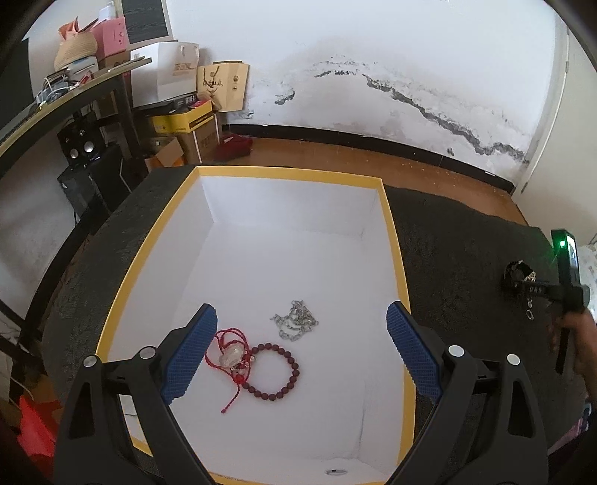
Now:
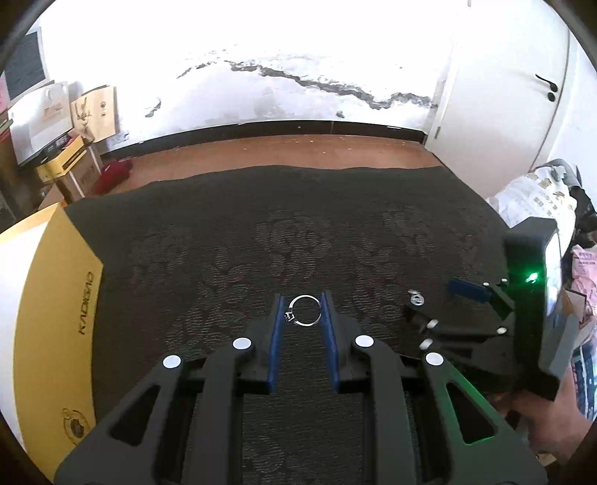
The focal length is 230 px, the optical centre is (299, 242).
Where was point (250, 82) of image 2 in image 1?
[381, 100]
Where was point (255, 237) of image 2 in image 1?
[464, 248]
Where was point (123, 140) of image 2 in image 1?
[246, 118]
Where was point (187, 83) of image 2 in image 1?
[324, 84]
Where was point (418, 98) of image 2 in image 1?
[514, 151]
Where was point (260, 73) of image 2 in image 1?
[392, 95]
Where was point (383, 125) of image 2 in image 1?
[482, 169]
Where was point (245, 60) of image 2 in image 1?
[381, 80]
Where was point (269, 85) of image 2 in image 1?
[397, 109]
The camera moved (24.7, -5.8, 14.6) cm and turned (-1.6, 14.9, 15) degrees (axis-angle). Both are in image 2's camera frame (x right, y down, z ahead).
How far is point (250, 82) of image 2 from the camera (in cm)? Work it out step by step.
Match in image 1: (381, 100)
Lens distortion: too large to triangulate
Depth ≈ 109.1 cm
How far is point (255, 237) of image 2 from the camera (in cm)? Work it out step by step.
Match in image 1: (464, 248)
Lens distortion: too large to triangulate
Depth ≈ 25.8 cm
